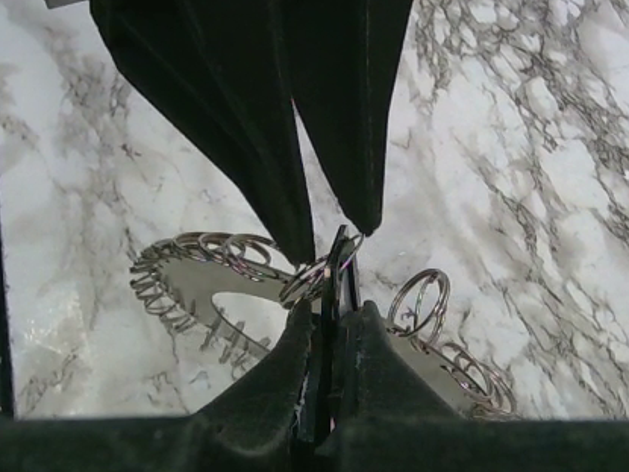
excess range of point (613, 123) relative to point (185, 46) (m): 0.27
less depth (point (102, 413) vs point (422, 82)): point (102, 413)
depth of point (379, 234) (m): 0.36
